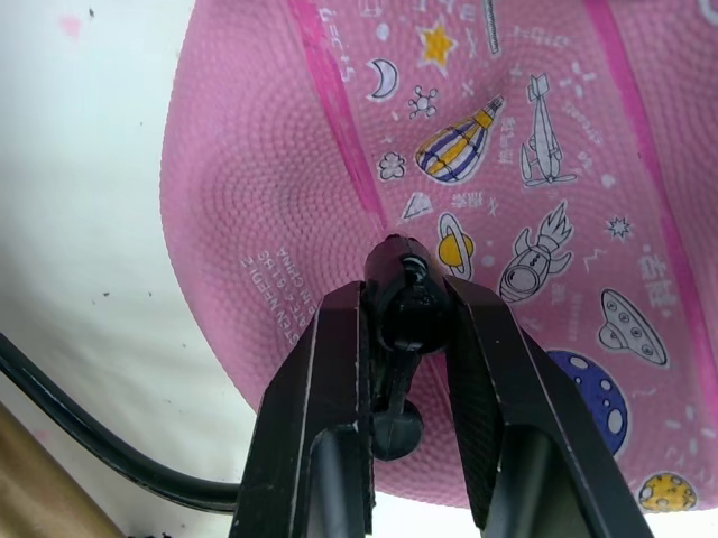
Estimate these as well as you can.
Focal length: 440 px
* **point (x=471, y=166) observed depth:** 106mm
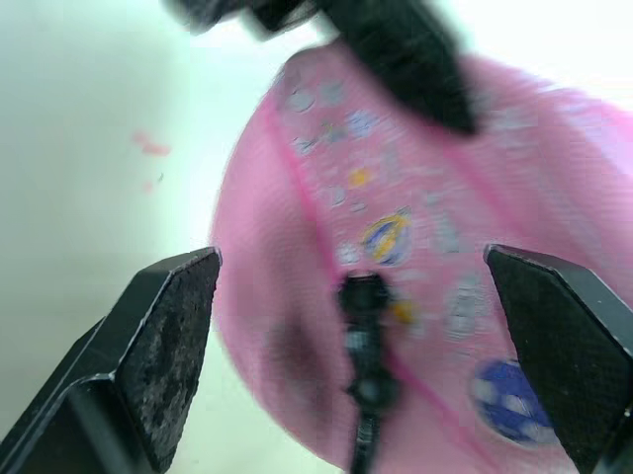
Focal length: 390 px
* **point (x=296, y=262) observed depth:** 134mm
